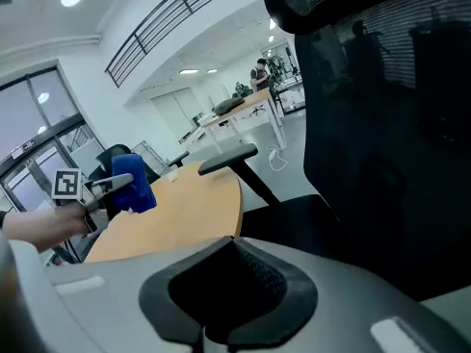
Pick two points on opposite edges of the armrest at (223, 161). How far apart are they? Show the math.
Physical size ~ 23.8 cm
Endpoints: (199, 172), (256, 147)
Size in pixels = sqrt((256 - 199)**2 + (172 - 147)**2) = 62 px
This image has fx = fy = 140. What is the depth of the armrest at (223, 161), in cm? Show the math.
Depth = focal length * physical size / size in pixels = 140 * 23.8 / 62 = 53.7 cm
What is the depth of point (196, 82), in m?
7.04
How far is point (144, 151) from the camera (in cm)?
407.7
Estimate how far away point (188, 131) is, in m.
6.48
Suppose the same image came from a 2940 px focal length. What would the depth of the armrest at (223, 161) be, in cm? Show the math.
Depth = focal length * physical size / size in pixels = 2940 * 23.8 / 62 = 1128.6 cm
